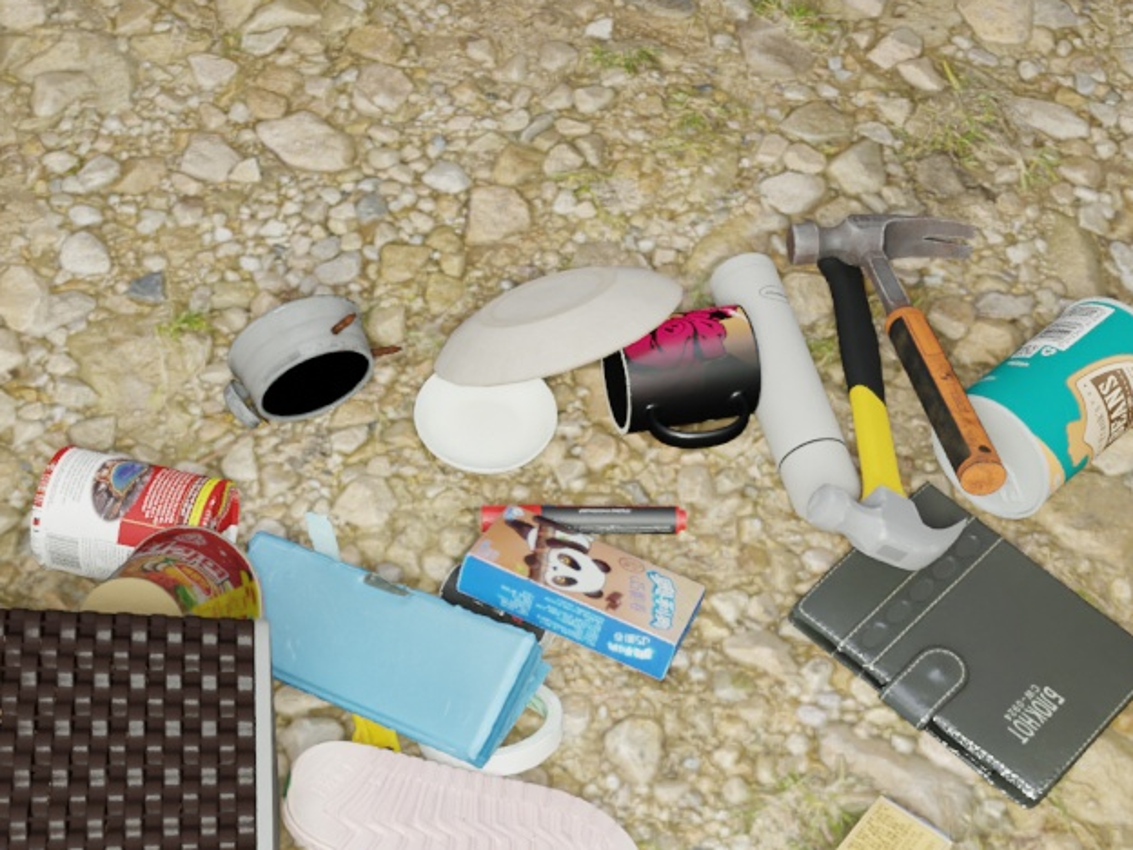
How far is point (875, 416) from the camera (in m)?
1.191
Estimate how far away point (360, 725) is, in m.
1.124
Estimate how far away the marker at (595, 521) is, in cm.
118.6
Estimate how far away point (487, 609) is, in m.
1.122
